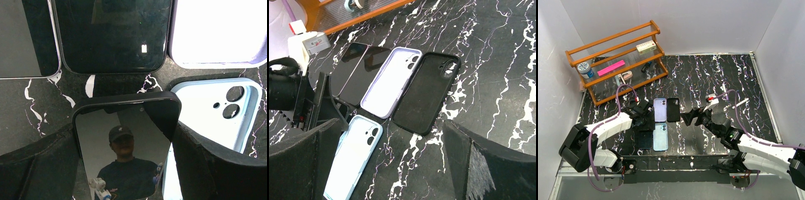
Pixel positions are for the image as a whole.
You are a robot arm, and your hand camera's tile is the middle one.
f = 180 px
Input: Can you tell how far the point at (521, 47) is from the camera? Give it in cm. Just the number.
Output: 28.1
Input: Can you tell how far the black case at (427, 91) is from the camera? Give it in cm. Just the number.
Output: 31.4
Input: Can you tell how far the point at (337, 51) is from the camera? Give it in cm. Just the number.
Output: 50.0
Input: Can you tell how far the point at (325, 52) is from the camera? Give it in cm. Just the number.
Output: 52.6
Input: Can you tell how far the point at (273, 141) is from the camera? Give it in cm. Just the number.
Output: 44.7
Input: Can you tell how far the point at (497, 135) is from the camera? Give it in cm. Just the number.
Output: 24.3
